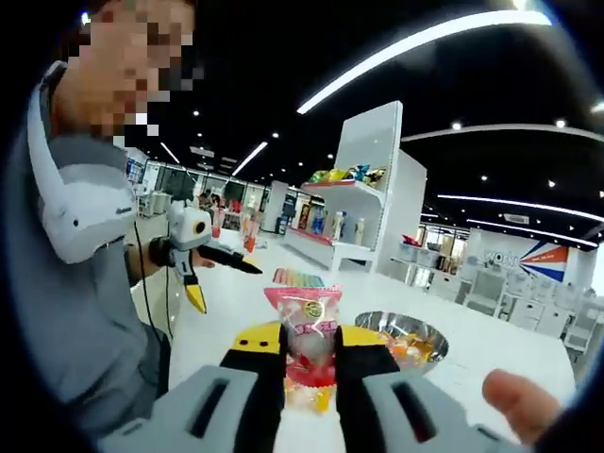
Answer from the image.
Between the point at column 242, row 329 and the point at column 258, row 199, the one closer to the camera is the point at column 242, row 329.
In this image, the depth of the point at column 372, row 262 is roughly 1.276 metres.
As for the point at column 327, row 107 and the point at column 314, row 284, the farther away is the point at column 327, row 107.
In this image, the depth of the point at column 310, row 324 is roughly 0.098 metres.
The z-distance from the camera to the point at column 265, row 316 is 0.452 metres.
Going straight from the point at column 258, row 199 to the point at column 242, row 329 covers 6.939 metres.
